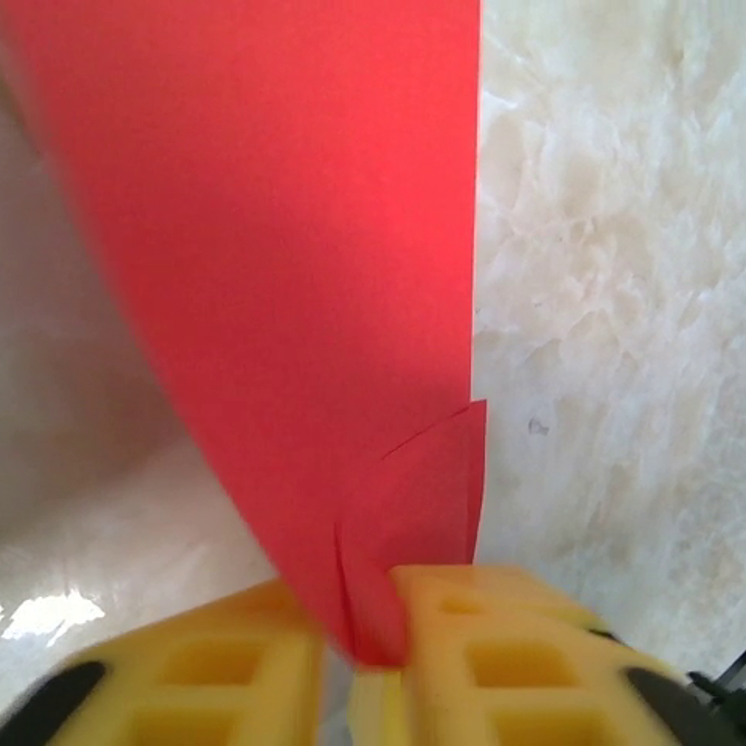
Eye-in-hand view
[request] how far left or right do the fingers have to go to be in line with the red paper at (266, 156)
[reply] Around 19 millimeters to the left.
[request] how far forward along the gripper's axis is the red paper at (266, 156) relative to the finger tips
[reply] Approx. 54 millimeters.
